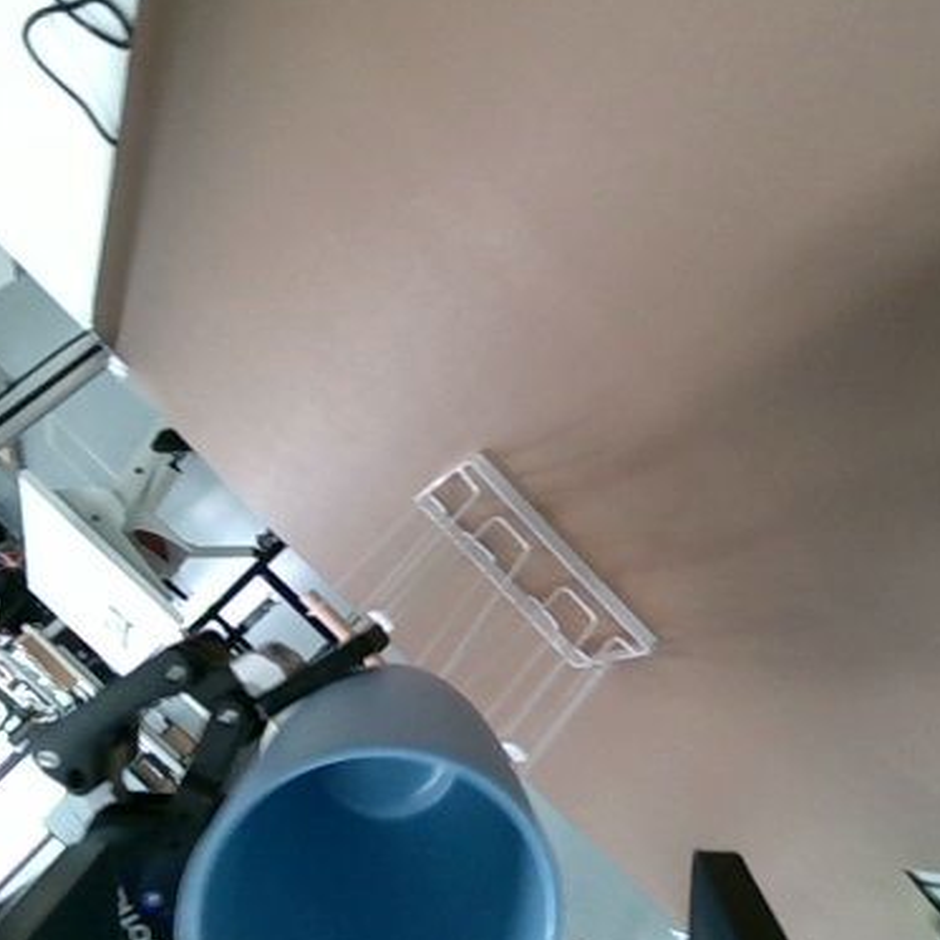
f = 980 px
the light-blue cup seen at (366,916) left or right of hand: Left
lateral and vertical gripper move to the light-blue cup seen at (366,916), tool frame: Left by 0.020 meters; down by 0.069 meters
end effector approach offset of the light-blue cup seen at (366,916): 0.110 meters
